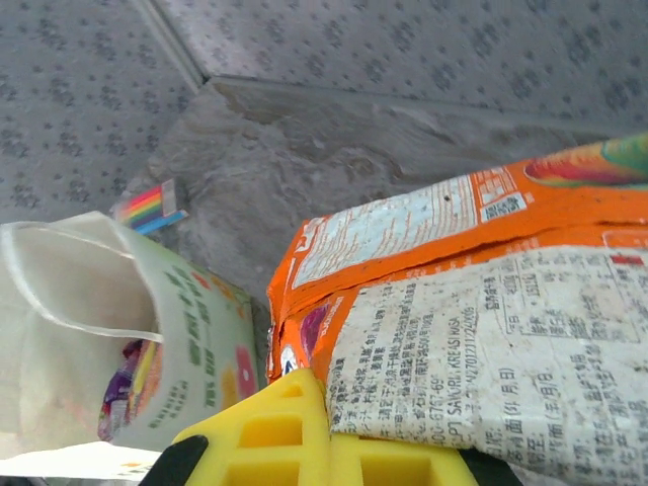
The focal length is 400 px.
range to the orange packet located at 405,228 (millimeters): 113
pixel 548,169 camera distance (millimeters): 109
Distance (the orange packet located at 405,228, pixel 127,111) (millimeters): 817
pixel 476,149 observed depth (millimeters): 562
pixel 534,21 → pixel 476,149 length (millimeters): 165
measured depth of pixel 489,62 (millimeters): 546
